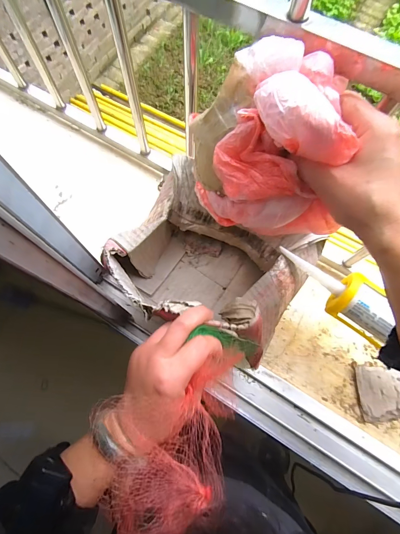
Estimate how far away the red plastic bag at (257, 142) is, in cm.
25.9
